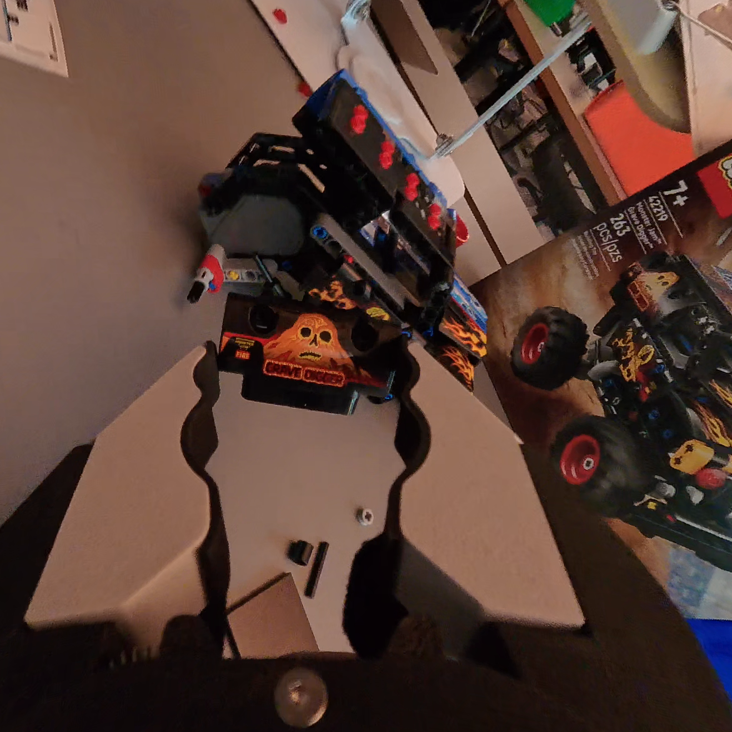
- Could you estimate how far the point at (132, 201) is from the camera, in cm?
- approximately 18.6cm
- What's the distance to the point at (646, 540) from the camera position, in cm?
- approximately 31.8cm
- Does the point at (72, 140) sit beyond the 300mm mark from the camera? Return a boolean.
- false
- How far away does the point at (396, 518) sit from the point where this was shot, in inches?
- approximately 3.0in
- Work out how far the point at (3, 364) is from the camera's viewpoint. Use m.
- approximately 0.128m
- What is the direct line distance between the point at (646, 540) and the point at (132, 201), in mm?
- approximately 365mm
